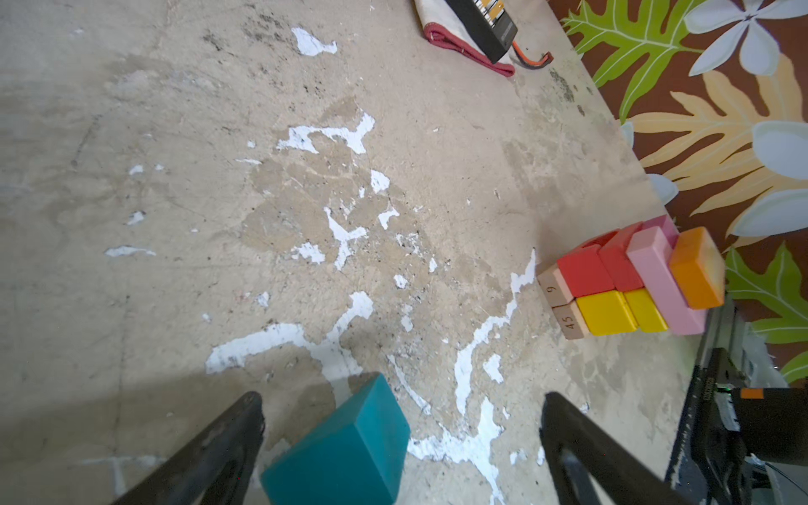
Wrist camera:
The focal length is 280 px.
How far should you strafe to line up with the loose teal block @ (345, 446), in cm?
Left: 1.9 cm.
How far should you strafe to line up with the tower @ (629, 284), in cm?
Right: 15.2 cm.
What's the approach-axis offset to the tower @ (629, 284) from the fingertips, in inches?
~3.7 in.
